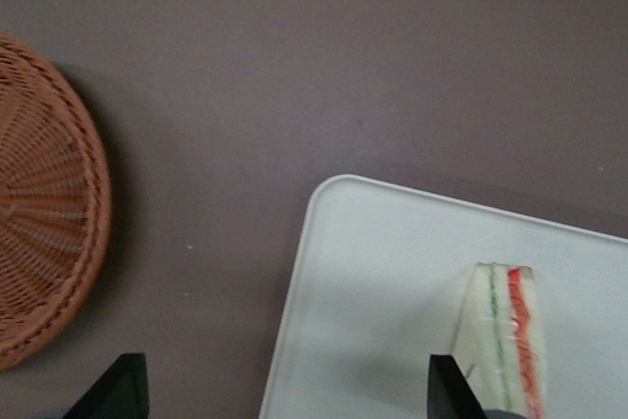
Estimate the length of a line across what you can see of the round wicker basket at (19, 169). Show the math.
Real span ≈ 25.4 cm
Edges: (20, 43), (20, 360)
Span in pixels = 360 - 43 = 317 px
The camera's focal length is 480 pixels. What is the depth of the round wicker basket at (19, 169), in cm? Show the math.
Distance from the camera = focal length * real span / span in pixels = 480 * 25.4 / 317 = 38.5 cm
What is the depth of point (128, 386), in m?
0.134
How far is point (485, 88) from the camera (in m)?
0.414
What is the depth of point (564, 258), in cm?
41.2
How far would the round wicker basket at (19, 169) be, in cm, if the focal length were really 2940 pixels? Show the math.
Distance from the camera = focal length * real span / span in pixels = 2940 * 25.4 / 317 = 235.6 cm
